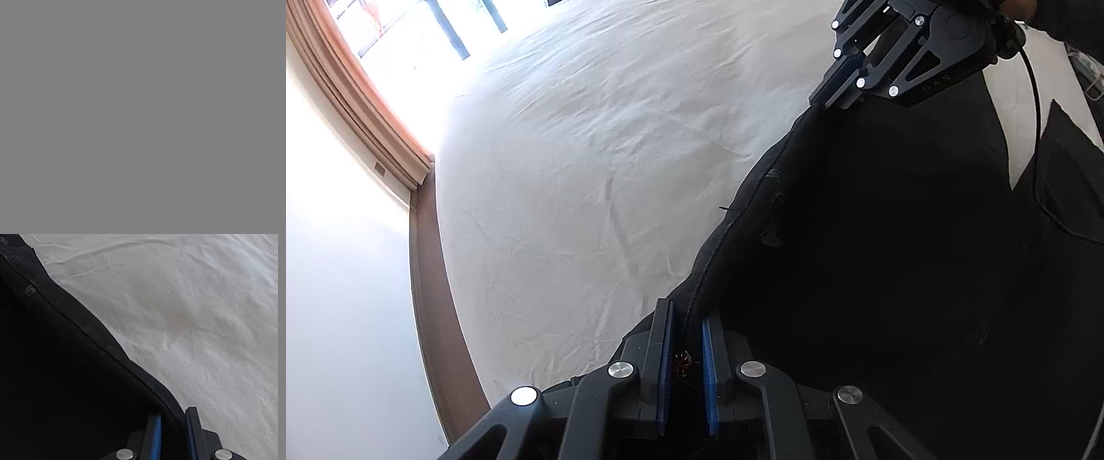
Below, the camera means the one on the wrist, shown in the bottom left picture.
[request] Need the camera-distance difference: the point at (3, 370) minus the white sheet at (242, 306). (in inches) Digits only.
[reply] -1.0
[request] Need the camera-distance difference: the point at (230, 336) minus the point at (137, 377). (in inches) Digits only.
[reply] 2.4
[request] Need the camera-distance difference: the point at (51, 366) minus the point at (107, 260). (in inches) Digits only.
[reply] -1.6
